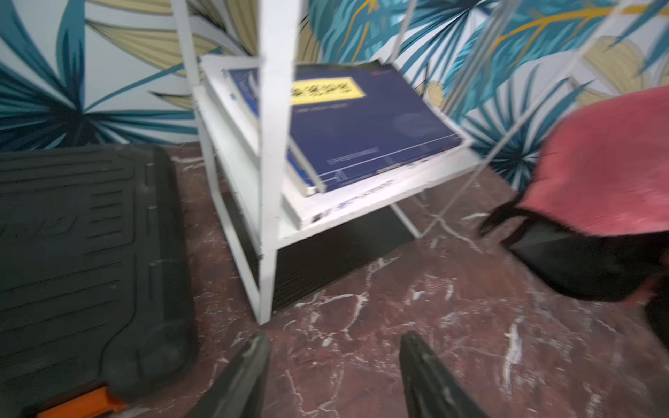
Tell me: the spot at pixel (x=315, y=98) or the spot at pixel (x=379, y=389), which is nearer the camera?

The spot at pixel (x=315, y=98)

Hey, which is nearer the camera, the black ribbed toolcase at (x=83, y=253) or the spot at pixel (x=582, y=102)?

The black ribbed toolcase at (x=83, y=253)

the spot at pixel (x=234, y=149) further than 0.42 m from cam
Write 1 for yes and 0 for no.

0

